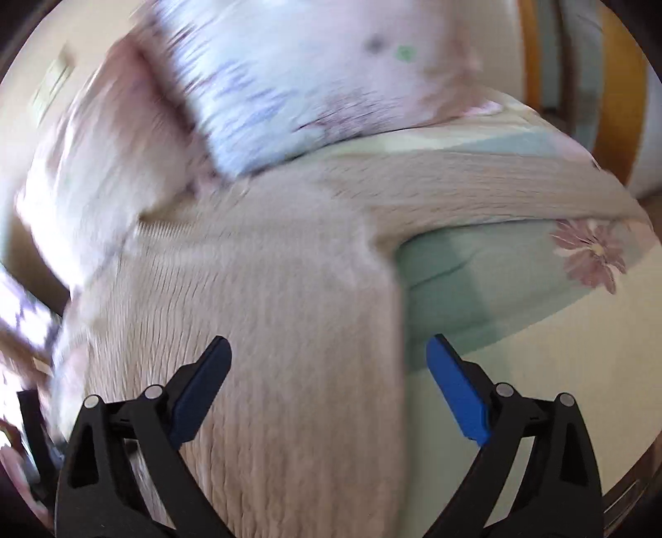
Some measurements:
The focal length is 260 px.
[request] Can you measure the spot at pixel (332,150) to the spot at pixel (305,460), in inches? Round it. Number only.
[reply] 14
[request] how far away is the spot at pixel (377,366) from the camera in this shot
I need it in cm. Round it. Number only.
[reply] 18
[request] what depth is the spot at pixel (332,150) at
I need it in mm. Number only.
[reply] 329
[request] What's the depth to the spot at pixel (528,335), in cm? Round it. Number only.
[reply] 16
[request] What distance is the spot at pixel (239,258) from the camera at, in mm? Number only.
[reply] 264
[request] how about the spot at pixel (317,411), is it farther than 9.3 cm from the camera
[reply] Yes.
